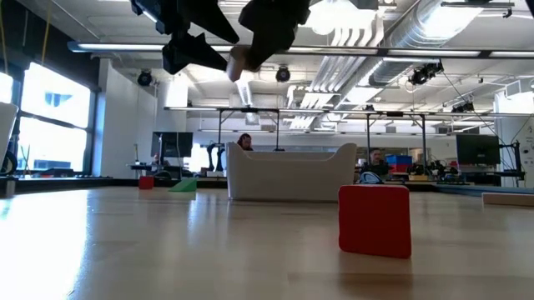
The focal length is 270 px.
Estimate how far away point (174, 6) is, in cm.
33.4
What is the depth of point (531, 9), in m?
0.362
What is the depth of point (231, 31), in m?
0.334
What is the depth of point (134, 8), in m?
0.363
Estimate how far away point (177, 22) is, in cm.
36.1
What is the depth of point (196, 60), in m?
0.378
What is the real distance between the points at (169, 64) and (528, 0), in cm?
49.7
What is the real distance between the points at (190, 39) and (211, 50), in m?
0.036
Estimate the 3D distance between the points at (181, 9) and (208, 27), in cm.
3.4
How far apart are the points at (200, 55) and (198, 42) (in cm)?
2.5
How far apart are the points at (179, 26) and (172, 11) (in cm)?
3.8
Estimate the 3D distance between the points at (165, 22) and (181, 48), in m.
0.036
